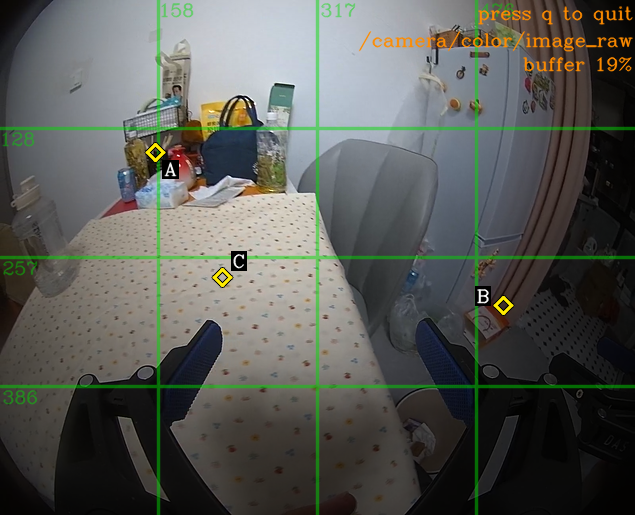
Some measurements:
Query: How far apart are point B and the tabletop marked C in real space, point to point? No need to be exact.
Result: Roughly 1.52 m.
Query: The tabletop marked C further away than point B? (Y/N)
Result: N
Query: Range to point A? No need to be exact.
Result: Roughly 0.73 m.
